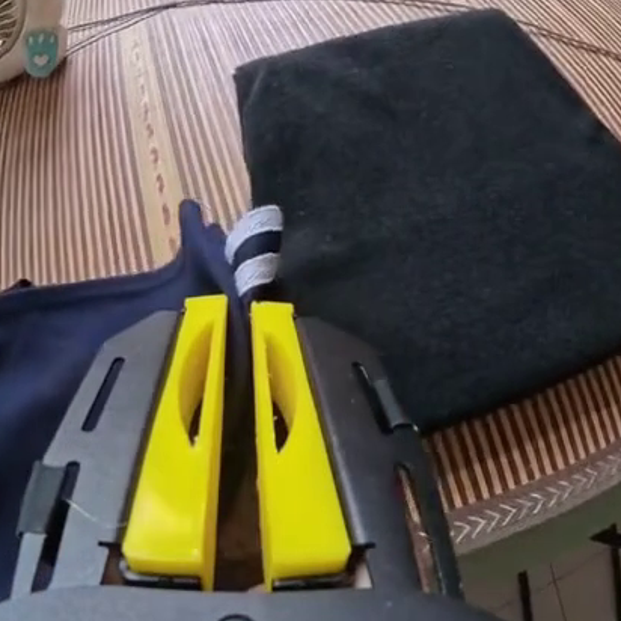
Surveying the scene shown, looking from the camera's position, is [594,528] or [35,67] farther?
[35,67]

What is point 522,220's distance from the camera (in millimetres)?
315

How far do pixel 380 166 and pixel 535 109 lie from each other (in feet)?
0.539

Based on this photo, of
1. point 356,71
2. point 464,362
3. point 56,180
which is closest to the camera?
point 464,362

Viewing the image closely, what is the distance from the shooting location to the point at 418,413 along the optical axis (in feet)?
0.900

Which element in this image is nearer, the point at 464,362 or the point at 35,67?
the point at 464,362

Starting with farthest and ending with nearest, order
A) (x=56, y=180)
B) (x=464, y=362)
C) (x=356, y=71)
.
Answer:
(x=56, y=180), (x=356, y=71), (x=464, y=362)

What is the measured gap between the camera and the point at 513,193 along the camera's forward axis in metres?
0.323

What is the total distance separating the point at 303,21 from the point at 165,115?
8.58 inches

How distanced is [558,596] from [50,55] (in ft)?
4.402

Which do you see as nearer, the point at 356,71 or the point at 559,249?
the point at 559,249

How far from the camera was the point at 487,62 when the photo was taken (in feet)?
1.159

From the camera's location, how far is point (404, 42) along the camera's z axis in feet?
1.201

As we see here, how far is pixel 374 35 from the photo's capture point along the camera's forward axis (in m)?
0.370

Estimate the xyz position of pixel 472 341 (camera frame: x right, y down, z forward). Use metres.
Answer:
(0.115, 0.021, 0.288)

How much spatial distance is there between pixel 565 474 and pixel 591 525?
0.082 m

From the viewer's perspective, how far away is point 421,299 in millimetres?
302

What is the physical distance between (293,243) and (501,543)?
0.947 ft

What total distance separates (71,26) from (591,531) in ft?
3.197

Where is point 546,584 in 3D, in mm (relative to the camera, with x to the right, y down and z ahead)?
(514, 560, 703)

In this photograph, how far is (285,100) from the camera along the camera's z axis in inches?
13.85

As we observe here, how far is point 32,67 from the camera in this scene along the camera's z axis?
46.3 centimetres

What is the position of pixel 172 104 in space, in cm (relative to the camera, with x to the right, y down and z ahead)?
(-15.6, -24.2, 44.1)
